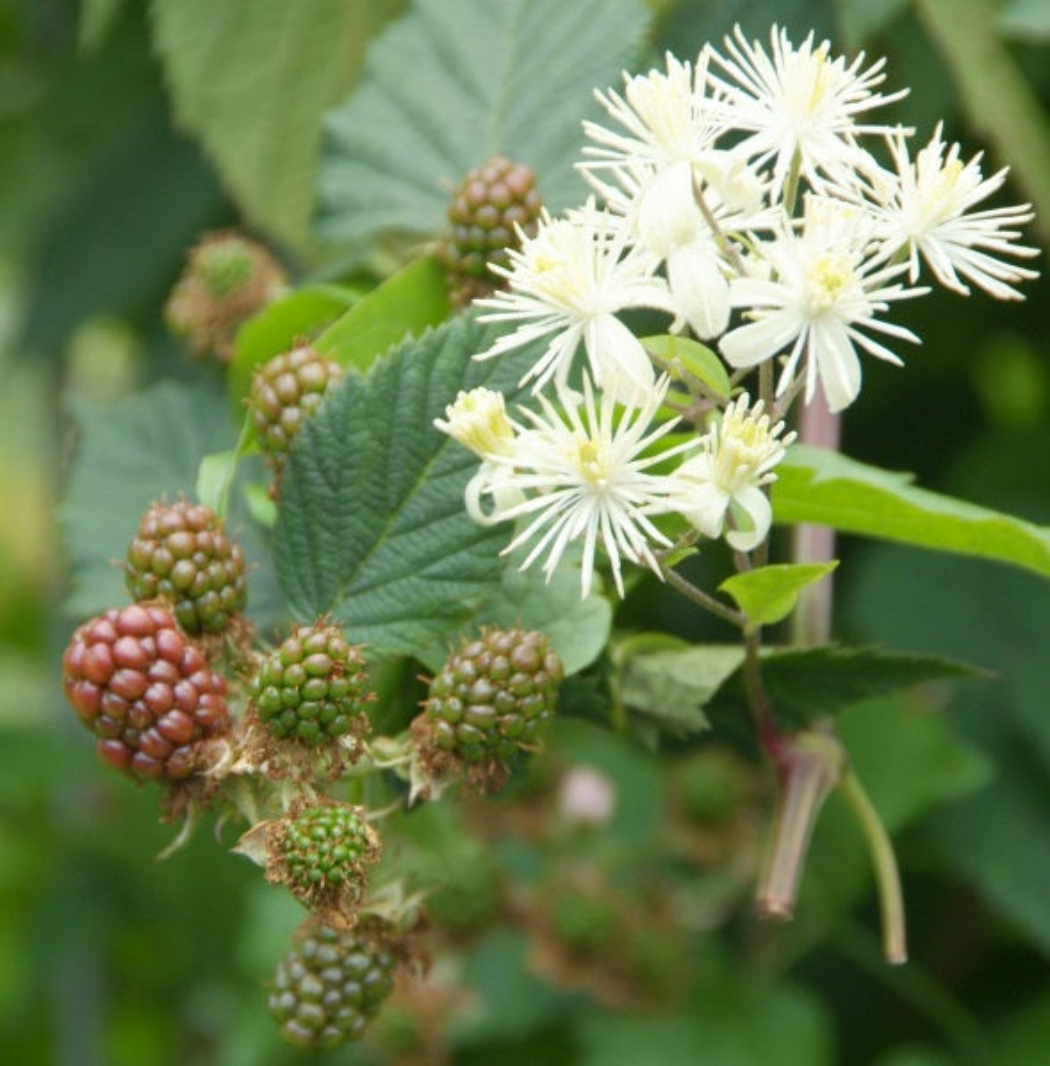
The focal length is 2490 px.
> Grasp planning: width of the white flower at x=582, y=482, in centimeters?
2.0 centimeters
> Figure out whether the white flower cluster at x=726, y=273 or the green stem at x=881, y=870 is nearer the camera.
I'd say the white flower cluster.
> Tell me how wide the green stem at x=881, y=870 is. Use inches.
It's about 0.1 inches across.
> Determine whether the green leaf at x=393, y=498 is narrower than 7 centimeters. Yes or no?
yes
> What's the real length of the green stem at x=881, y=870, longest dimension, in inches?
0.9 inches.
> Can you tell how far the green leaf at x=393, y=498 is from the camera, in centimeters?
Roughly 25.1 centimeters from the viewpoint.
